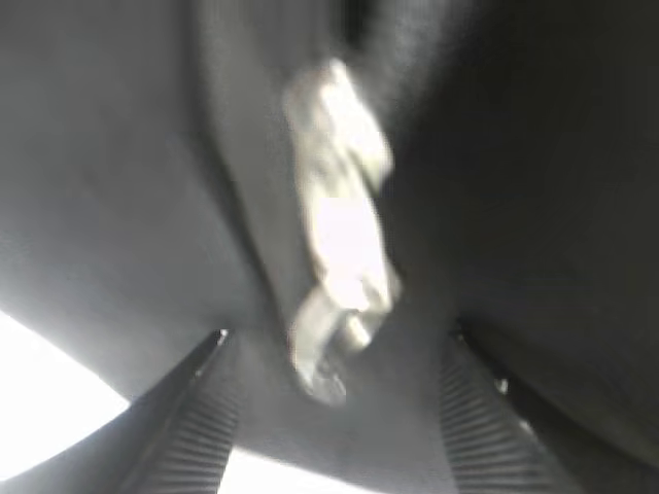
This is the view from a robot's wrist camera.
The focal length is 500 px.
How far does the camera sit from the surface at (461,408)? (in mm)
Answer:
102 mm
How far away from the viewer does the surface at (28,477) sit? (in mm)
Answer:
64 mm
For this image, determine the depth of the surface at (494,404). (in mm)
Answer:
86 mm
Tell me how far into the scene the surface at (482,444) sits, measured from the camera. (in mm)
Answer:
91 mm
Camera-to-surface at (464,380) range? (in mm)
Answer:
100 mm
Could you work out the distance between the surface at (482,444) and the surface at (514,390)? (in mm)
Answer:
12 mm
